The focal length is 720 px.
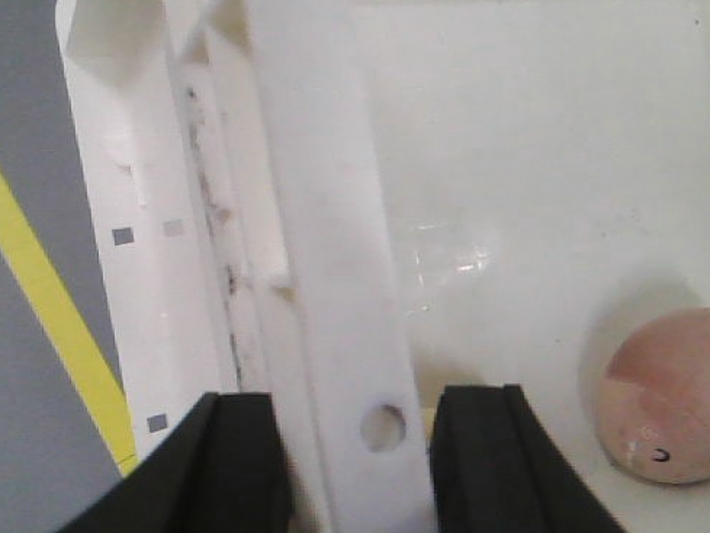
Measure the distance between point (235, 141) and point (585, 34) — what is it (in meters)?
0.33

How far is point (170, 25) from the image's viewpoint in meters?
0.14

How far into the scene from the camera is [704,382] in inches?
11.96

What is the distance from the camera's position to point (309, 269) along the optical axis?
0.08m

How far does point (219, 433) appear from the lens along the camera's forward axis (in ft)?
0.32

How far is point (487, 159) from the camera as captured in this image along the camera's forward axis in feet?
1.20

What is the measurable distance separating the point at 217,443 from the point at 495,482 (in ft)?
0.12

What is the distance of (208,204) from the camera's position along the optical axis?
12.9cm

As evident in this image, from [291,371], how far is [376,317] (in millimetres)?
14

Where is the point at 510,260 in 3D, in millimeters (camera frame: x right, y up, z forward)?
(79, 3, 364)

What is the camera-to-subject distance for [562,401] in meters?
0.35

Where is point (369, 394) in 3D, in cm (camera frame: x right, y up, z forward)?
(0.2, -1.5, 8.2)

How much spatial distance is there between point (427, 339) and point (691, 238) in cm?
16.1

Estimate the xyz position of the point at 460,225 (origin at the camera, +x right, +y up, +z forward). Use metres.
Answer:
(0.054, 0.021, 0.361)

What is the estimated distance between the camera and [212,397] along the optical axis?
0.346ft

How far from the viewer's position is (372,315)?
8.2 cm

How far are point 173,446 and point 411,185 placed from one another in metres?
0.28

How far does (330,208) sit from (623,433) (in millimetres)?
278
